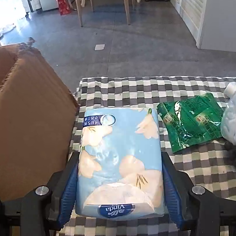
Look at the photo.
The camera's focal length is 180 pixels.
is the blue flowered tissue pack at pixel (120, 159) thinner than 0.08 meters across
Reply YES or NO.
YES
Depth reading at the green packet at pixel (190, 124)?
0.197 meters
